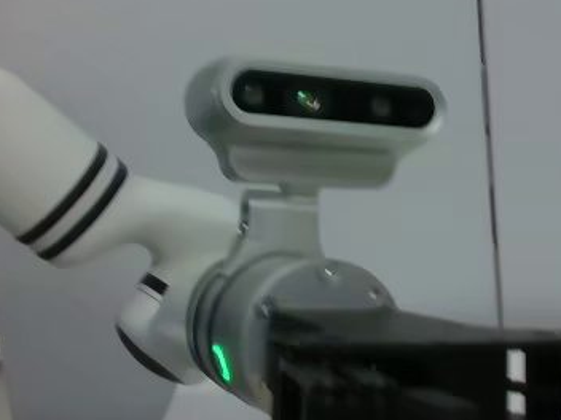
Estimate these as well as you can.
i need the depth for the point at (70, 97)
75.6 centimetres.
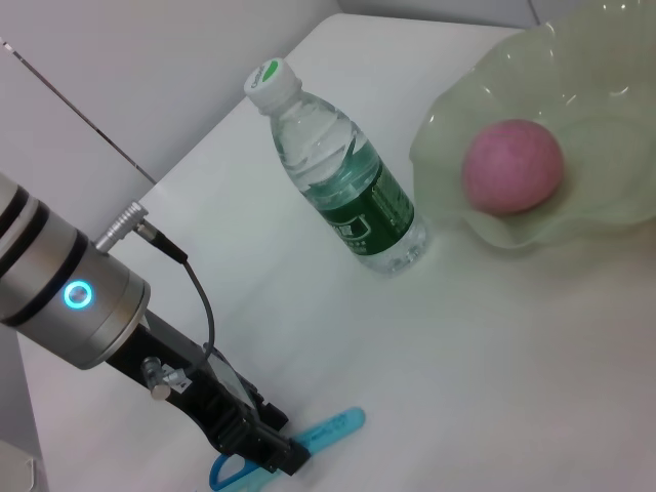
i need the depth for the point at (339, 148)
39.9 centimetres.
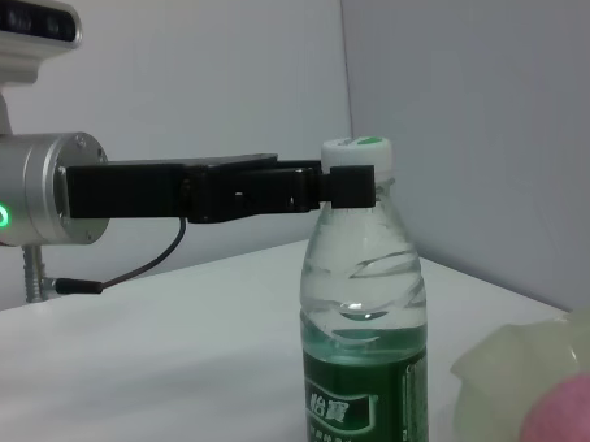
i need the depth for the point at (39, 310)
71.2 centimetres.
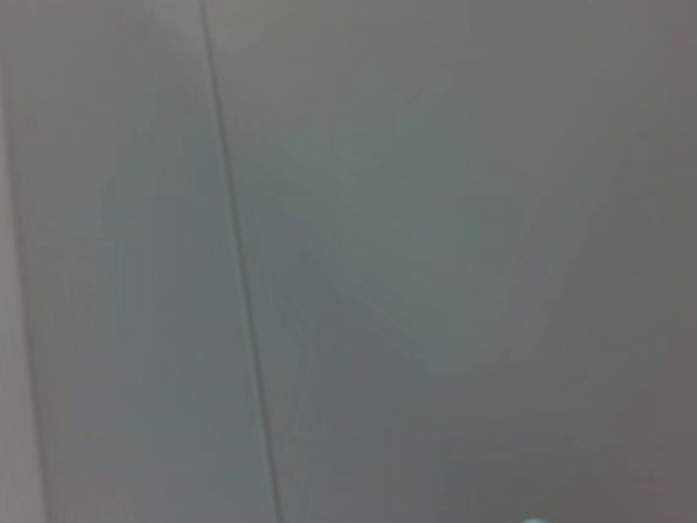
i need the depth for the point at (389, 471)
42.1 centimetres.
